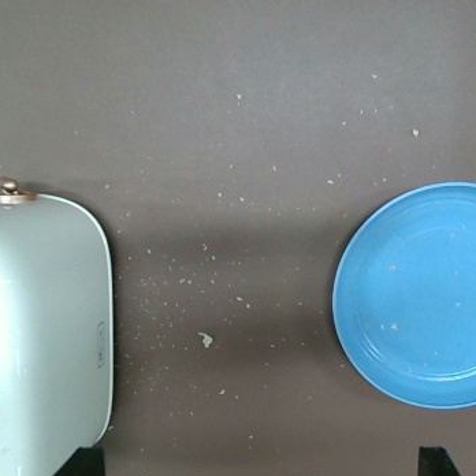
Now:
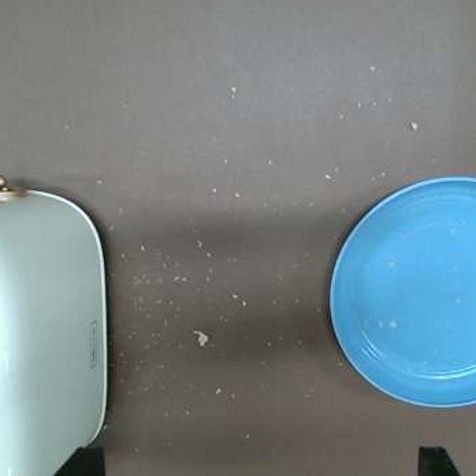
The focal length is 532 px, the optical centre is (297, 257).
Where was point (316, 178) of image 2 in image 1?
[319, 183]
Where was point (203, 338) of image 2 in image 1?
[207, 340]
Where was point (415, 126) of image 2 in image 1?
[416, 133]
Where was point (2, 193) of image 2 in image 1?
[13, 196]
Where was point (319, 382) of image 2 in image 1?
[321, 383]
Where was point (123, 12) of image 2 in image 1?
[132, 22]
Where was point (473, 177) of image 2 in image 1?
[473, 182]
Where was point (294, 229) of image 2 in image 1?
[298, 232]
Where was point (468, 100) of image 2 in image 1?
[468, 107]
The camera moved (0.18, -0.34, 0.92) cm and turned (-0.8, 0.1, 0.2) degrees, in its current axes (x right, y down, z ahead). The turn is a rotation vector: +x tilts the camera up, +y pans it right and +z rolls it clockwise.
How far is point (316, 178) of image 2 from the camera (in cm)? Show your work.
Match in image 1: (319, 183)
Lens distortion: small
With the camera's turn undone = (319, 183) rotated by (0.8, -0.1, -0.2) degrees = (318, 175)
Shift in y = 175 − 178 = -3 px, too small to triangulate
Depth by eye ≈ 43.9 cm
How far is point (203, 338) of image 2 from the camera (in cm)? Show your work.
Match in image 1: (207, 340)
Lens distortion: small
With the camera's turn undone = (207, 340) rotated by (0.8, -0.1, -0.2) degrees = (207, 333)
Shift in y = 333 − 338 = -5 px, too small to triangulate
Depth by eye ≈ 46.5 cm
